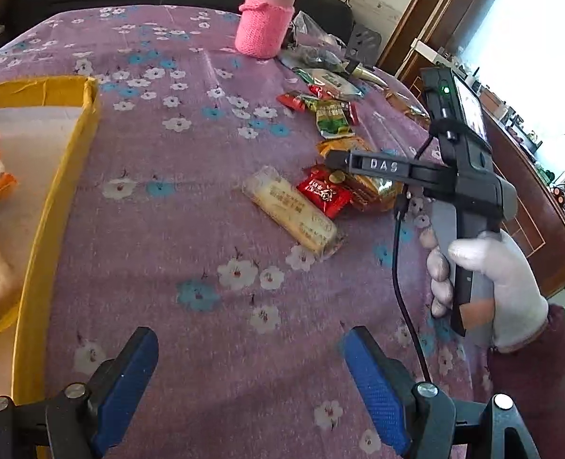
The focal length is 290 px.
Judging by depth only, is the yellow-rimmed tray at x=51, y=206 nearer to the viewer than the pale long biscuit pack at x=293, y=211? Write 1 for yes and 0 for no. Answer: 1
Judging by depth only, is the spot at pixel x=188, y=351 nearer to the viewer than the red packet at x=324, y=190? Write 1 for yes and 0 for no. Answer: 1
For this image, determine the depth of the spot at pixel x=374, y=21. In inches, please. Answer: 55.8 inches
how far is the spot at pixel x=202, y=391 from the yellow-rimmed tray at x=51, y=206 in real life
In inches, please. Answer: 4.9 inches
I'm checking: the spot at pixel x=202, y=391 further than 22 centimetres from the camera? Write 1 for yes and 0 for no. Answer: 0
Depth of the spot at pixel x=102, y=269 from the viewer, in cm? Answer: 14.7 centimetres
